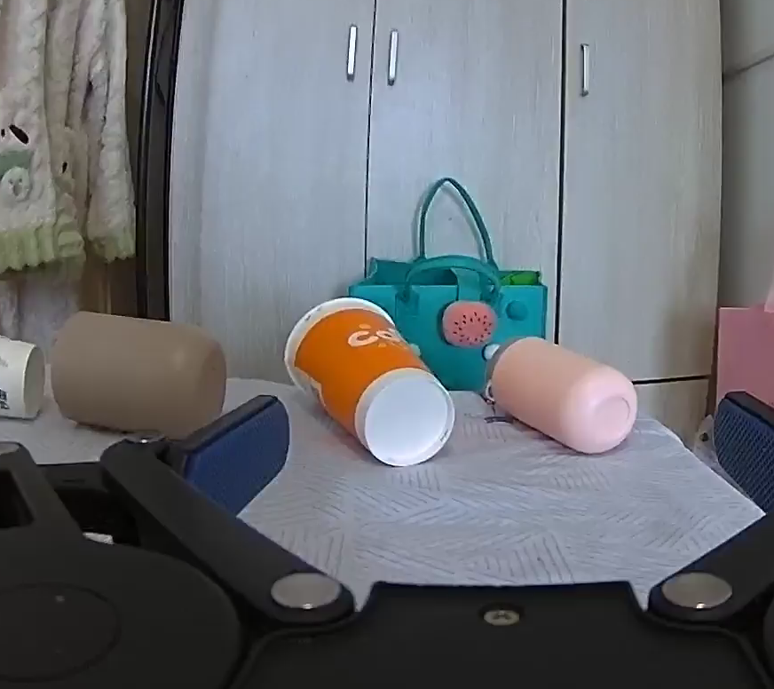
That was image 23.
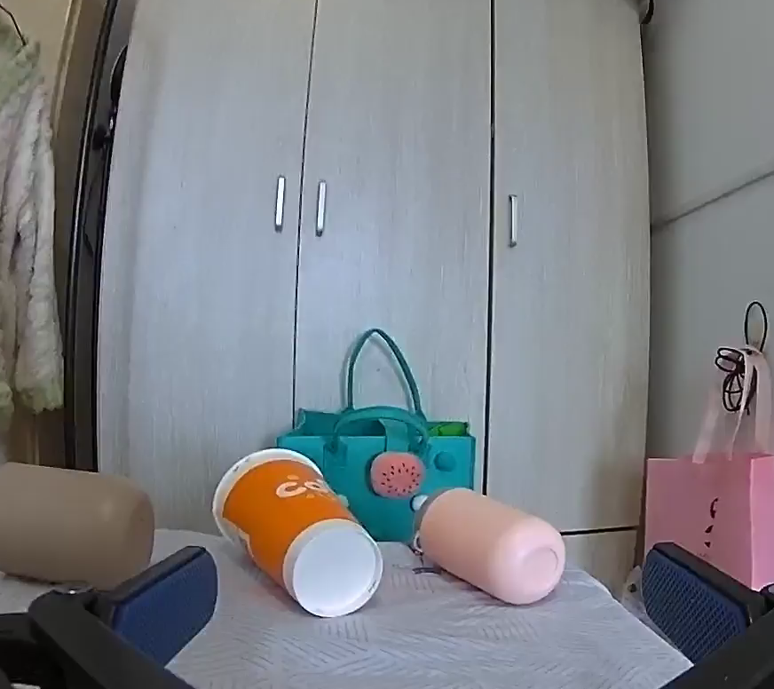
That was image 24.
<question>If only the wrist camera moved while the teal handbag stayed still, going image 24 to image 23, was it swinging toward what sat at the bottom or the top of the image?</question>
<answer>The bottom.</answer>
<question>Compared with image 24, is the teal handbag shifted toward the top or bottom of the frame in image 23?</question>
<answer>Top.</answer>
